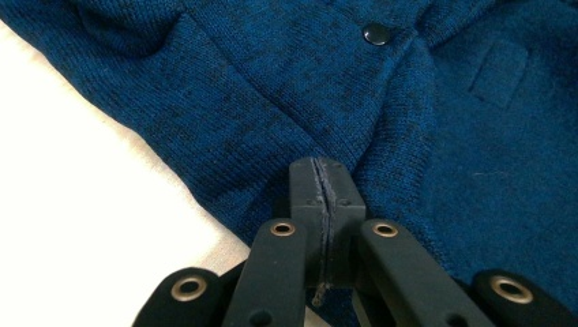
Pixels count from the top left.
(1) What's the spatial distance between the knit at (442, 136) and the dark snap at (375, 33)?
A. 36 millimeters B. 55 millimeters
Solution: B
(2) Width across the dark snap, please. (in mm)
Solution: 13 millimeters
